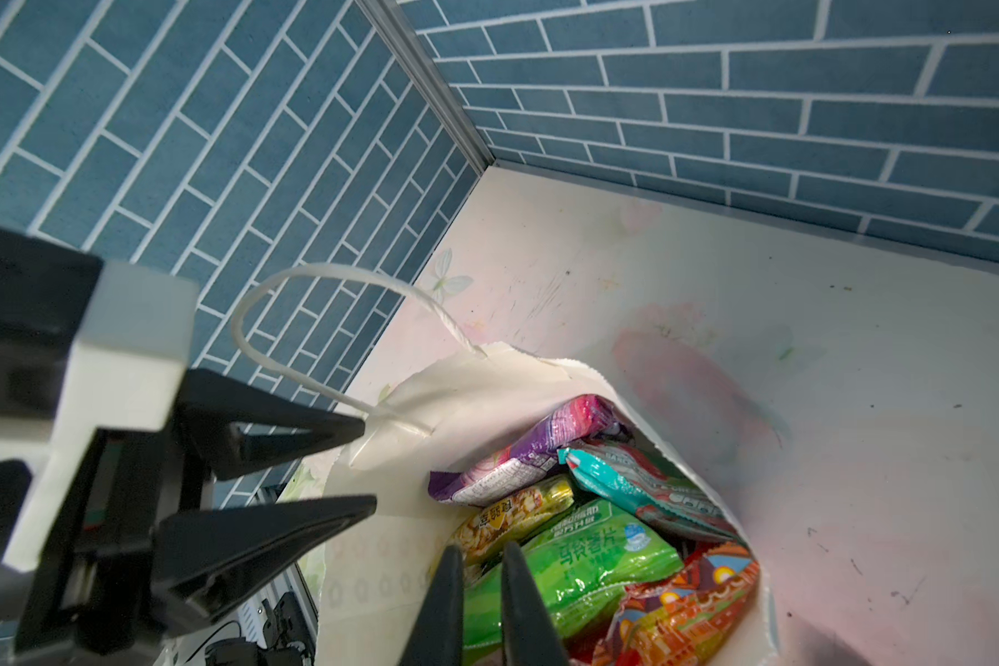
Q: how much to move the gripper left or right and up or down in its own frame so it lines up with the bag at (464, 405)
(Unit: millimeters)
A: The alignment correction needed for the bag at (464, 405) in the tool frame is 5mm to the left and 66mm down.
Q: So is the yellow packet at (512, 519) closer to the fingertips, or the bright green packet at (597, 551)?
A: Looking at the yellow packet at (512, 519) and the bright green packet at (597, 551), the one closer to the robot's fingers is the bright green packet.
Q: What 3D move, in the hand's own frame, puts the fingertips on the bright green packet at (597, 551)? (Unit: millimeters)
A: In the gripper's frame, the offset from the fingertips to the bright green packet at (597, 551) is 70mm to the right, 102mm down and 78mm forward.
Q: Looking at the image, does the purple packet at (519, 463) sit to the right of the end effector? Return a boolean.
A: true
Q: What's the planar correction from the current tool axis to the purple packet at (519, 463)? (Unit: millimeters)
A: Aligning the claw with the purple packet at (519, 463) in gripper coordinates takes 35mm to the right and 106mm down.
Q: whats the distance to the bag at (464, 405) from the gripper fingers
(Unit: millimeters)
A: The gap from the gripper tips to the bag at (464, 405) is around 172mm.
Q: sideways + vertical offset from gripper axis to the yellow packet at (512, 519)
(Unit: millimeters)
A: To center the yellow packet at (512, 519) on the tool axis, the gripper moves 31mm to the right and 148mm down.
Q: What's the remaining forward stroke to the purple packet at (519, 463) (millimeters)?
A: Along where the gripper points, the separation between its tips and the purple packet at (519, 463) is 148mm.
